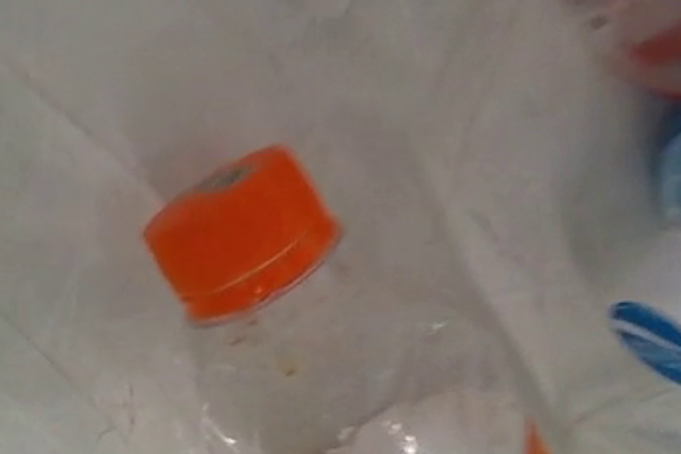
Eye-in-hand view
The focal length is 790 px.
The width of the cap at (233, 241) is 30 millimetres.
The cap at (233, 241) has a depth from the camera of 133 millimetres.
